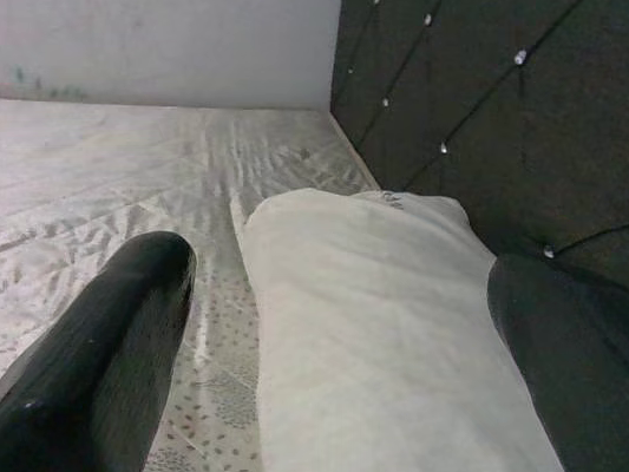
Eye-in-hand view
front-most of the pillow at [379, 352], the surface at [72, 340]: the surface at [72, 340]
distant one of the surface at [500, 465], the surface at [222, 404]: the surface at [222, 404]
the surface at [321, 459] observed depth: 379 millimeters
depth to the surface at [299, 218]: 664 millimeters
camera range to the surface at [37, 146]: 1009 millimeters
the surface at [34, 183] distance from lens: 885 millimeters
